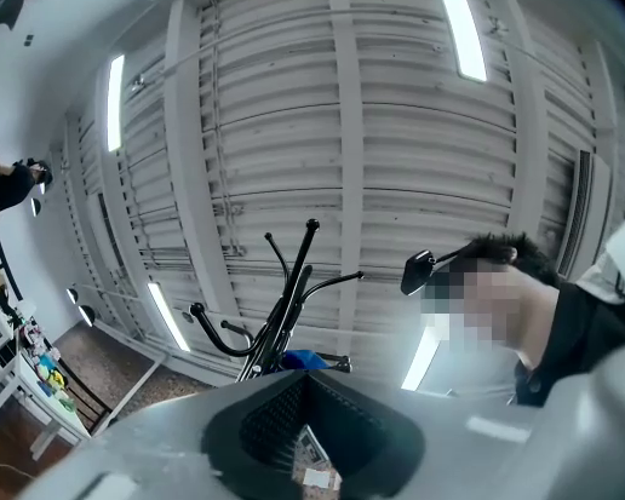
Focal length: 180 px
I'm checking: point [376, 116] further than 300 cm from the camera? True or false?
False.
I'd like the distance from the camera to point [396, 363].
222 cm, roughly.
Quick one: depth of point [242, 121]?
Roughly 163 cm.
